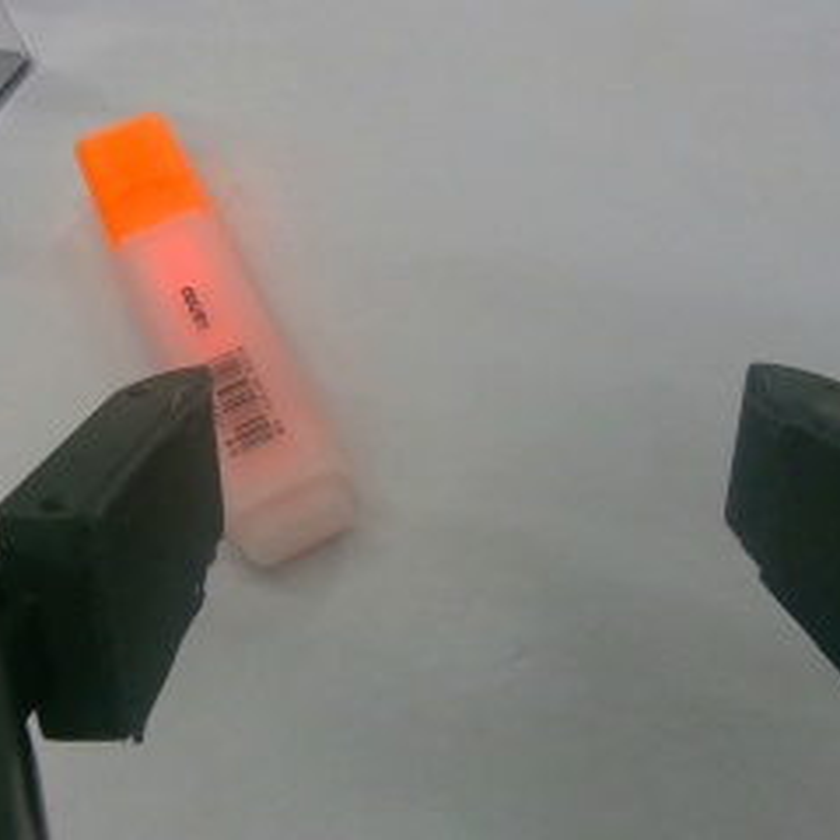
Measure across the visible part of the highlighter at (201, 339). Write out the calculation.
Physical size ~ 2.3 cm
Endpoints: (161, 360), (265, 308)
Size in pixels = sqrt((265 - 161)**2 + (360 - 308)**2) = 116 px
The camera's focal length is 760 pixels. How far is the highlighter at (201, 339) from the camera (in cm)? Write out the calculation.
Distance from the camera = focal length * physical size / size in pixels = 760 * 2.3 / 116 = 15.1 cm
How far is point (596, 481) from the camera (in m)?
0.146
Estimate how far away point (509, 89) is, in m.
0.208
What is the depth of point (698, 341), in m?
0.161
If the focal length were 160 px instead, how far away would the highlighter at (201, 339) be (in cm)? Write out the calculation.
Distance from the camera = focal length * physical size / size in pixels = 160 * 2.3 / 116 = 3.2 cm
